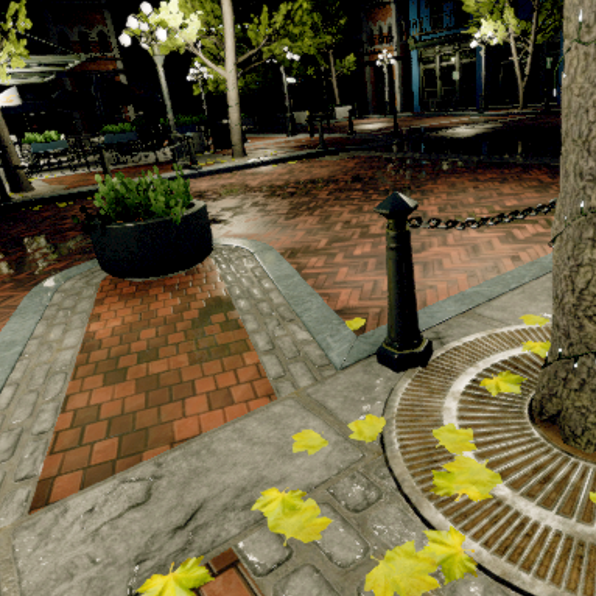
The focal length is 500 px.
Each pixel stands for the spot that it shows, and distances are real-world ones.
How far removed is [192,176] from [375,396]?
1081cm

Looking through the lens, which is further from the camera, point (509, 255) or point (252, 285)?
point (509, 255)

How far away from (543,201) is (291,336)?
4603 mm

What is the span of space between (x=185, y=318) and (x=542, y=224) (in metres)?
3.83

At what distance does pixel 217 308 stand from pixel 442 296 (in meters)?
1.69

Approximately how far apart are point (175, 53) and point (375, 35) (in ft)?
43.5

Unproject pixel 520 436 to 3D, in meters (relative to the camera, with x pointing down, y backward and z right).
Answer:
(0.56, -1.89, 0.90)

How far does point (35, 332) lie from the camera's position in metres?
3.76

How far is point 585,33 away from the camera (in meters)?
1.40

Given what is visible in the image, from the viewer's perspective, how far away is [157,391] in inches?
108

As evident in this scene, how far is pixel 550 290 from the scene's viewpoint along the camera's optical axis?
3.18 meters

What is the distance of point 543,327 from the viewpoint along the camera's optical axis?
269 cm

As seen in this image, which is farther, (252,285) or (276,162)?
(276,162)

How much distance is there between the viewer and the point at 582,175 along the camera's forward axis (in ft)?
5.05

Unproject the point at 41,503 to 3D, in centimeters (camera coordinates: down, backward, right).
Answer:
(81, -207, -99)

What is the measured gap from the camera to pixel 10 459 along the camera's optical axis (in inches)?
91.9

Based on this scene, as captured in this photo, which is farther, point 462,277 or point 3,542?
point 462,277

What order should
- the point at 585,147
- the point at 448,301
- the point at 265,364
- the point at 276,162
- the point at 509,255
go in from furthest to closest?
1. the point at 276,162
2. the point at 509,255
3. the point at 448,301
4. the point at 265,364
5. the point at 585,147

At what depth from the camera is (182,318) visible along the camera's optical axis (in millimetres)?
3690

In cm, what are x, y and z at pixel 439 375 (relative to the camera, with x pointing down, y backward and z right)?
(39, -240, 71)

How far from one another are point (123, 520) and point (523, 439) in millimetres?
1534

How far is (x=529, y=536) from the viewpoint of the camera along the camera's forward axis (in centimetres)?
147

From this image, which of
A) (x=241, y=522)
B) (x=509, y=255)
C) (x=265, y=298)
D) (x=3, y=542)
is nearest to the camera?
(x=241, y=522)
